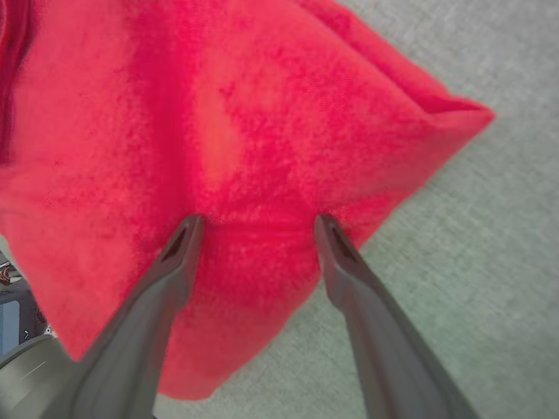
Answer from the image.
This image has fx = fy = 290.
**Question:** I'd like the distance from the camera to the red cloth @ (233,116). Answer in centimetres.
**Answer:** 10.1

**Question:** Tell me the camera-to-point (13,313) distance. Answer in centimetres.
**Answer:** 38.1

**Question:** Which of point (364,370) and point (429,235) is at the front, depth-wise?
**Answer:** point (364,370)

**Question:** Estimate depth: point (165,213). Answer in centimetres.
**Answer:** 10.7

